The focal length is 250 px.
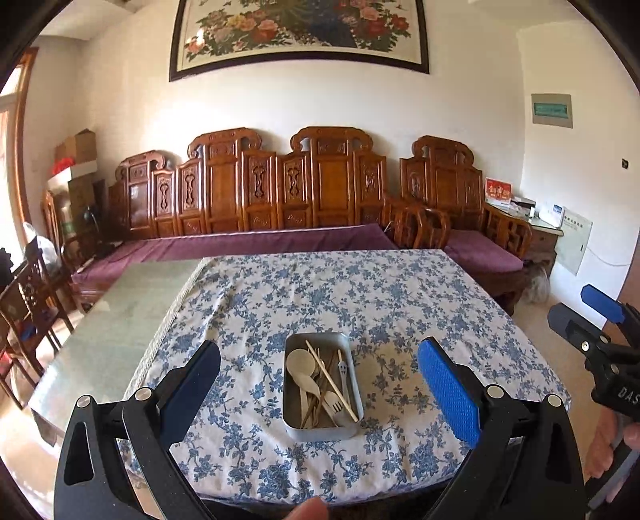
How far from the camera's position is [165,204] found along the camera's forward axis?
1.443 m

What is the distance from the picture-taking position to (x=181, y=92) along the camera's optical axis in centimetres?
116.8

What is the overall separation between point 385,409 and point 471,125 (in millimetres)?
1977

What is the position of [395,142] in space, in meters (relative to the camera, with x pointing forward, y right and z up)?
(1.448, 0.513, 0.882)

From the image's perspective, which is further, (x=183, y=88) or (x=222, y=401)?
(x=183, y=88)

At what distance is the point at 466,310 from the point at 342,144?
125.2cm

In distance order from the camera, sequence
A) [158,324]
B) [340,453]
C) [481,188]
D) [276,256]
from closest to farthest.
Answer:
[340,453]
[158,324]
[276,256]
[481,188]

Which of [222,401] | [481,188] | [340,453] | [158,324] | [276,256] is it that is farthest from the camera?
[481,188]

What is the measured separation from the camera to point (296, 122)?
1.370 metres

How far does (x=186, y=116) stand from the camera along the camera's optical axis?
4.146 ft

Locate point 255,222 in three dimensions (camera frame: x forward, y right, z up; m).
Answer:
(1.525, -0.411, 0.319)

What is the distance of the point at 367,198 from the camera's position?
152.0 centimetres

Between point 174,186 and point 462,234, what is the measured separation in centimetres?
200.3

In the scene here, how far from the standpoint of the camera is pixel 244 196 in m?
1.473

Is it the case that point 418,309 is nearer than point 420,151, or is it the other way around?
point 418,309

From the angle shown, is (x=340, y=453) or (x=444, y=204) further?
(x=444, y=204)

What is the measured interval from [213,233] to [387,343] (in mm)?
1362

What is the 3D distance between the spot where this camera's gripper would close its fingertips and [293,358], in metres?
0.345

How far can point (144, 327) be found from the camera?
54.5 centimetres

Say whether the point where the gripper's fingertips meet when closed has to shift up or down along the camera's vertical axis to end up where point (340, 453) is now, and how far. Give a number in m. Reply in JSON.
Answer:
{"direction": "down", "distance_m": 0.250}

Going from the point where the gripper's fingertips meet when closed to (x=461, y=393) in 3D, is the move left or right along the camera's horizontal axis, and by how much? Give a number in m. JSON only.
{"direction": "right", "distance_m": 0.052}

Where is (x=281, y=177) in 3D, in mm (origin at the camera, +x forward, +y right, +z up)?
(1460, -242, 595)

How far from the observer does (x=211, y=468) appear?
265mm

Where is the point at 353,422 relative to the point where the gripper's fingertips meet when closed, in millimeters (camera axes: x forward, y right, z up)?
(226, 58, -218)

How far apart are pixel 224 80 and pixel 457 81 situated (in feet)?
5.518

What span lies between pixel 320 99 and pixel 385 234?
0.978 m

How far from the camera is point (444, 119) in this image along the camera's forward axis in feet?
4.467
